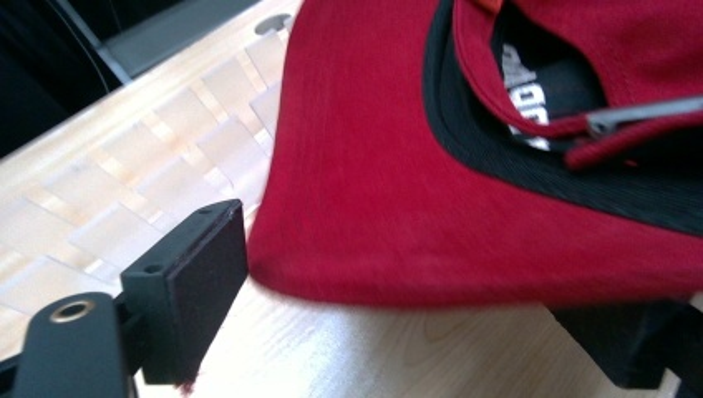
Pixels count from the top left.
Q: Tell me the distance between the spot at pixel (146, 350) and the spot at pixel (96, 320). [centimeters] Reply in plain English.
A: Straight line: 1.1 centimetres.
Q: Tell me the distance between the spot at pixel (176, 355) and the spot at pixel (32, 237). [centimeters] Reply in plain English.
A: Straight line: 23.4 centimetres.
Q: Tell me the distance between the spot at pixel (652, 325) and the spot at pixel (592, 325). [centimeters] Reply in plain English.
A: Straight line: 1.2 centimetres.
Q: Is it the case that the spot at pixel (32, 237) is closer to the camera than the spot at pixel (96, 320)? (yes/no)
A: No.
